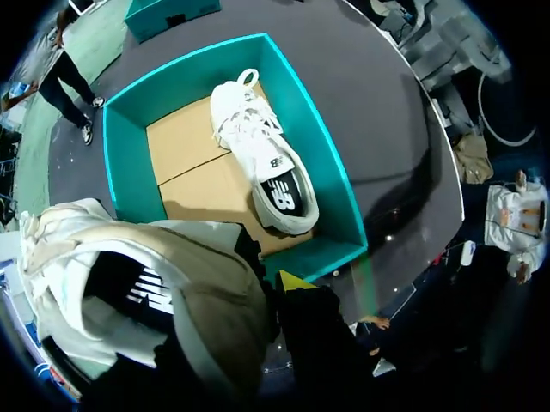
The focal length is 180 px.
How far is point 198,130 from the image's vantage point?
322 millimetres

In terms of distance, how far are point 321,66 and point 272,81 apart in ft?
0.660

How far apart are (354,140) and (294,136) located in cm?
16.3

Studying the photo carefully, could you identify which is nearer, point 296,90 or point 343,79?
point 296,90

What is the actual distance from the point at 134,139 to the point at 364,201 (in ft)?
1.609

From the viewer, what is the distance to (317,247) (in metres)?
0.289

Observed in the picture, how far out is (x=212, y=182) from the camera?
0.327m

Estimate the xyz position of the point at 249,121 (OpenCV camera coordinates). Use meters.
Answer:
(-0.028, -0.123, 0.246)

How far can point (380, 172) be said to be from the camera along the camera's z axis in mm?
362

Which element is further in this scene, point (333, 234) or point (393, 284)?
point (393, 284)

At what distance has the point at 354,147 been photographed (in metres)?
0.355

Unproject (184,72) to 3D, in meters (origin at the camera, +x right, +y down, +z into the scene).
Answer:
(-0.142, -0.224, 0.221)

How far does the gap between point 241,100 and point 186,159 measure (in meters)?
0.157

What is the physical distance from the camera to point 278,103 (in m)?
0.292

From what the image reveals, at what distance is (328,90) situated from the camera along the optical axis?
1.148 ft

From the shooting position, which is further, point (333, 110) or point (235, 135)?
point (333, 110)

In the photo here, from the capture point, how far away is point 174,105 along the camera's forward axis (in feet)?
0.978
